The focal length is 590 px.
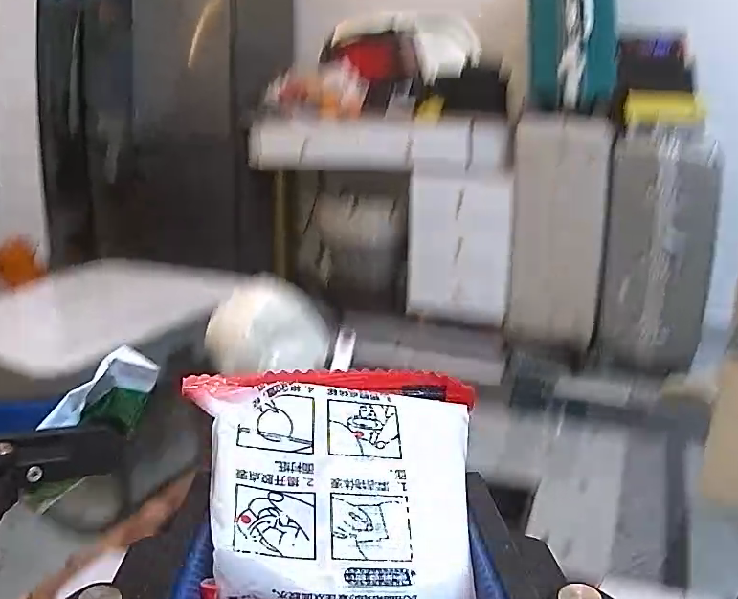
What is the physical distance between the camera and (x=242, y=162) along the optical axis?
2.124 m

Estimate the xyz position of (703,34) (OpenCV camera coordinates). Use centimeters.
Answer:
(120.0, -96.7, 171.1)

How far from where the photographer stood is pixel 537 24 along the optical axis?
160.3cm

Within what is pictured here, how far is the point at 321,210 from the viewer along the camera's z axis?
218.6 cm

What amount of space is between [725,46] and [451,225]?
1.238 meters

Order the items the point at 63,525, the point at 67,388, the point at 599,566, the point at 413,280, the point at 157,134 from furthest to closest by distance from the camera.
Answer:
the point at 157,134 > the point at 413,280 > the point at 63,525 > the point at 67,388 > the point at 599,566

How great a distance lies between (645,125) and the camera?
1.595 meters

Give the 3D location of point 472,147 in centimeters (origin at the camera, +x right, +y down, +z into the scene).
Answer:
(32.4, -47.5, 178.3)

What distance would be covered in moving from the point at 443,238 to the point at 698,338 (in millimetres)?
874

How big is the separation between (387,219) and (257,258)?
22.79 inches

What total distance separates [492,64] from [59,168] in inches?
84.75

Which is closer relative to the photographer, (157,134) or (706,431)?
(706,431)

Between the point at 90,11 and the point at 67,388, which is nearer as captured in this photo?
the point at 67,388

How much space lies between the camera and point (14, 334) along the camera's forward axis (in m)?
0.998

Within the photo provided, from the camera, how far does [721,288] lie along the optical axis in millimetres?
1933

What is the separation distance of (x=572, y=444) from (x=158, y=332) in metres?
0.777

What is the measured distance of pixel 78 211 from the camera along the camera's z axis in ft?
8.790

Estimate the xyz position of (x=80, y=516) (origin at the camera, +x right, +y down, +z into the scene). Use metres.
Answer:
(-0.552, 0.411, 0.978)

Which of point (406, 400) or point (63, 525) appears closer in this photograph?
point (406, 400)

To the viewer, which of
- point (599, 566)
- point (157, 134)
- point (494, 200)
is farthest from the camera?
point (157, 134)

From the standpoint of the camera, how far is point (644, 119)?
5.228 ft

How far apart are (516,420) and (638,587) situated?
0.244 m

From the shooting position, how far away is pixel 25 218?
9.302ft
